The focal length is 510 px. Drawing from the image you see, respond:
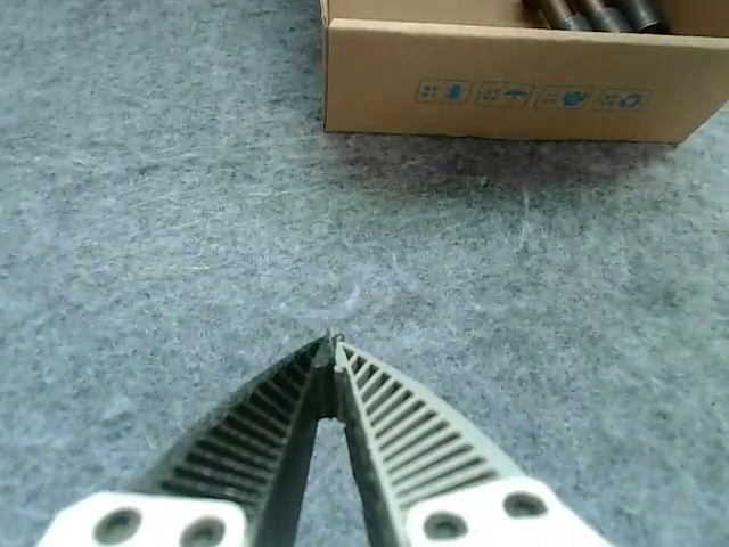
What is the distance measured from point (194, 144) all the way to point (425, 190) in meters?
0.091

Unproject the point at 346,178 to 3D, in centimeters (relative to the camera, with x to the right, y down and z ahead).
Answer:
(-0.7, -3.6, 19.8)

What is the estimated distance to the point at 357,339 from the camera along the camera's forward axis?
0.173 m

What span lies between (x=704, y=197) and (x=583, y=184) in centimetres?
4.9

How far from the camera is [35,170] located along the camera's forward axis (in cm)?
19.0

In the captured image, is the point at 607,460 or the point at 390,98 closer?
the point at 607,460

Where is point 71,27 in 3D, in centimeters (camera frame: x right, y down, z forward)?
(-12.4, -10.3, 21.7)

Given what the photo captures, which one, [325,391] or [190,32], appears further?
[190,32]

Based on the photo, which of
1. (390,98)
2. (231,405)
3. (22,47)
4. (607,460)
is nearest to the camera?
(231,405)

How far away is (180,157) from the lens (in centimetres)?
19.6

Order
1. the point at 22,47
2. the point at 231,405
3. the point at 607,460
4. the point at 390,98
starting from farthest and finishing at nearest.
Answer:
the point at 22,47 > the point at 390,98 > the point at 607,460 > the point at 231,405

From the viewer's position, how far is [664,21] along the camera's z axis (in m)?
0.221

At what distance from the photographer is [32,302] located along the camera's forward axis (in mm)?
171

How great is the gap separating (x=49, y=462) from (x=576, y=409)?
0.538 ft

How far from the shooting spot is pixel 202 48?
0.218 m

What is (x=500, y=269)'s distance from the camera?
0.613 ft

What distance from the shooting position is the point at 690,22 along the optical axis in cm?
21.1

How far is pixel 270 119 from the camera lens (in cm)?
20.6

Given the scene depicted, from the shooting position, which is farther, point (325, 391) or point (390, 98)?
point (390, 98)

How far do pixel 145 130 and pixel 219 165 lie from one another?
0.033 m

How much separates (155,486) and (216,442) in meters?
0.013

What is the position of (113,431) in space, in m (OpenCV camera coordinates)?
(-0.076, 0.048, 0.157)

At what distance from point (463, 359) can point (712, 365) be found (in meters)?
0.088
